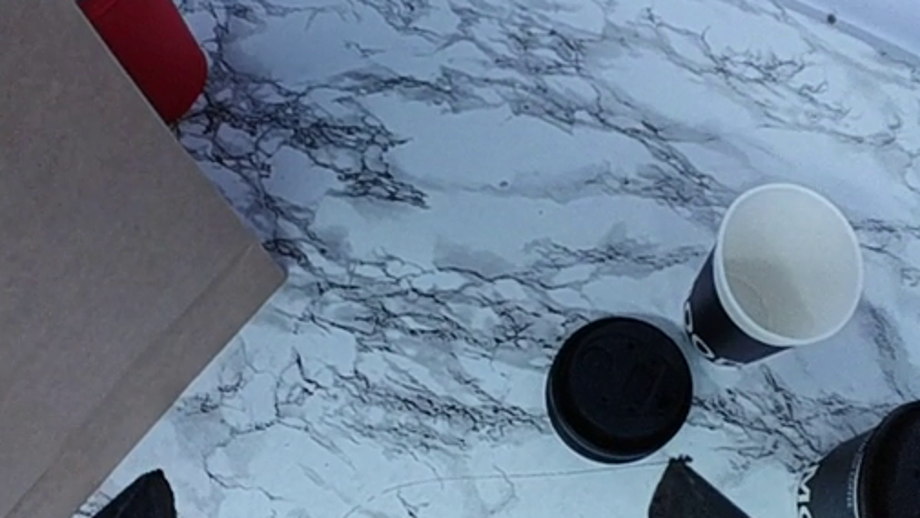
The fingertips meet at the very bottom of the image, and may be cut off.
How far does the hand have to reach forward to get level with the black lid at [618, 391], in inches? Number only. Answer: 7.4
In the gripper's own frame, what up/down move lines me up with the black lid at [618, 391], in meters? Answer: 0.159 down
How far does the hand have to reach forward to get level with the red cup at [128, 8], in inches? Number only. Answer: 14.0
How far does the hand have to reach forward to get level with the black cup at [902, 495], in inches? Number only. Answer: 2.4
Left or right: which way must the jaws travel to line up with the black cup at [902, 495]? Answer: right
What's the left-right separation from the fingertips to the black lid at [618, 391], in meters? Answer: 0.120 to the right
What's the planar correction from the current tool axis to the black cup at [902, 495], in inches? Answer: 9.0 to the right; 5.0 down
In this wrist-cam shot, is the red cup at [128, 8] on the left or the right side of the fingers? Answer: left
